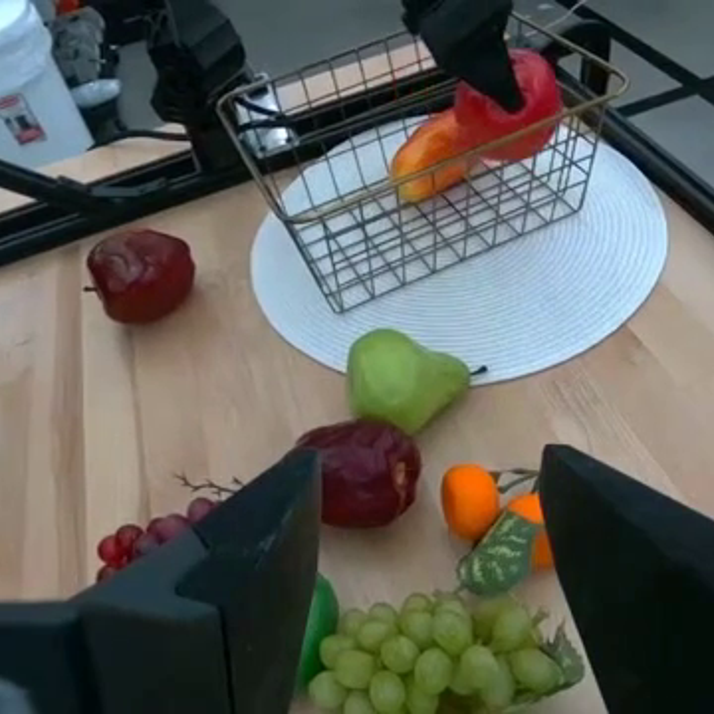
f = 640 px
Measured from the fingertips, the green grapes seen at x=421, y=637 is 0.24 metres away.
